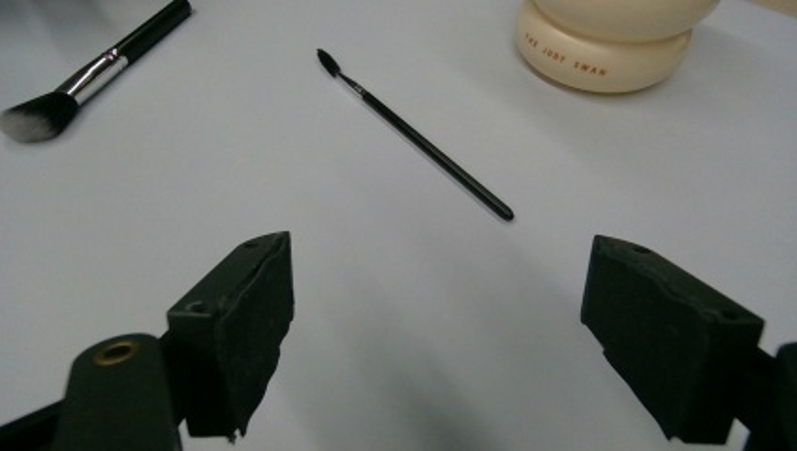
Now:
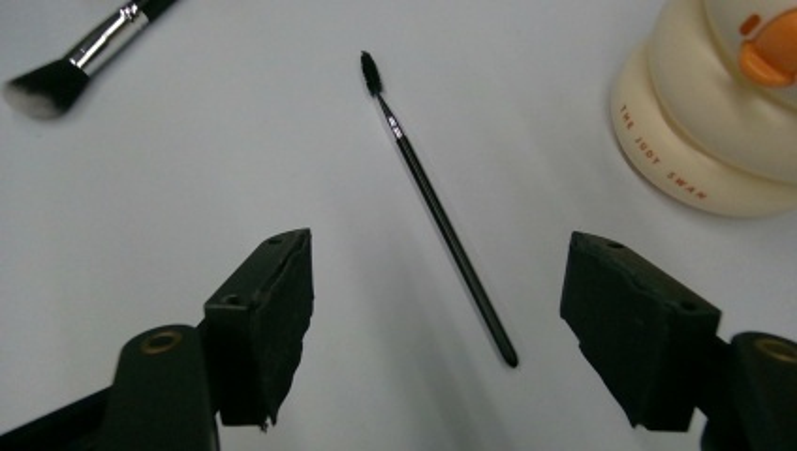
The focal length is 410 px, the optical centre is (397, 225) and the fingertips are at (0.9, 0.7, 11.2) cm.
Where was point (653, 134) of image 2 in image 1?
[553, 39]
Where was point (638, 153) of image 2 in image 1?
[546, 60]
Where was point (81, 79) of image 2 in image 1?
[72, 105]
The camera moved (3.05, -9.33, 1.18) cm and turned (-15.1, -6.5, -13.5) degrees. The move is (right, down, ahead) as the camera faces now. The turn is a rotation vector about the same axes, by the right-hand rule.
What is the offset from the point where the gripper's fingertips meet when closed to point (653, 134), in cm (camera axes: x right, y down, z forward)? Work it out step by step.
Same point in image 1: (553, 39)
Lens distortion: small
With the camera's turn undone = (553, 39) rotated by (15.1, 6.5, 13.5) degrees = (706, -68)
Parallax in y = -68 − 134 = -202 px
Pixels from centre = -68 − 225 = -293 px
Depth = (focal length × move down − pixels from centre × move ahead) ÷ parallax = (410 × (-9.33) − (-293) × 1.18) ÷ (-202) = (-3825.3 − (-345.74)) ÷ (-202) = -3479.56 ÷ (-202) = 17.2 cm
Right of the camera = (x − centre x) × depth ÷ focal length = (653 − 397) × 17.2 ÷ 410 = 10.7 cm
Down from the camera = (y − centre y) × depth ÷ focal length = (134 − 225) × 17.2 ÷ 410 = -3.8 cm
Offset = (right, down, depth) − fingertips = (10.7, -3.8, 17.2) − (0.9, 0.7, 11.2) = (9.8, -4.5, 6.0) cm
Would closing now pinch that exact spot? no
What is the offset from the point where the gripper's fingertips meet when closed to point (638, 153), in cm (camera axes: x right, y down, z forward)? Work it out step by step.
Same point in image 1: (546, 60)
Lens distortion: small
With the camera's turn undone = (546, 60) rotated by (15.1, 6.5, 13.5) degrees = (686, -41)
Parallax in y = -41 − 153 = -194 px
Pixels from centre = -41 − 225 = -266 px
Depth = (focal length × move down − pixels from centre × move ahead) ÷ parallax = (410 × (-9.33) − (-266) × 1.18) ÷ (-194) = (-3825.3 − (-313.88)) ÷ (-194) = -3511.42 ÷ (-194) = 18.1 cm
Right of the camera = (x − centre x) × depth ÷ focal length = (638 − 397) × 18.1 ÷ 410 = 10.6 cm
Down from the camera = (y − centre y) × depth ÷ focal length = (153 − 225) × 18.1 ÷ 410 = -3.2 cm
Offset = (right, down, depth) − fingertips = (10.6, -3.2, 18.1) − (0.9, 0.7, 11.2) = (9.7, -3.9, 6.9) cm
Would closing now pinch that exact spot? no
